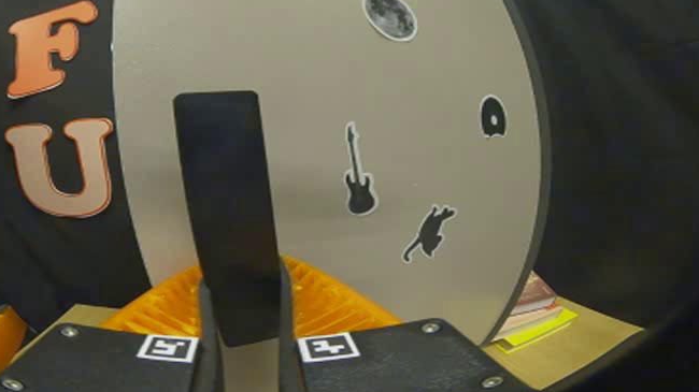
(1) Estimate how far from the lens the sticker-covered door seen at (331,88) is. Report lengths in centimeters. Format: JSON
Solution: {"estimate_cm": 17}
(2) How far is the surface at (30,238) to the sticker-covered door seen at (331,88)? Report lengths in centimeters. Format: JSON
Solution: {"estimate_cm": 76}
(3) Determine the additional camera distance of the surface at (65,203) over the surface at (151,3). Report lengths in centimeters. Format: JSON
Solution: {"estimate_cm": 40}
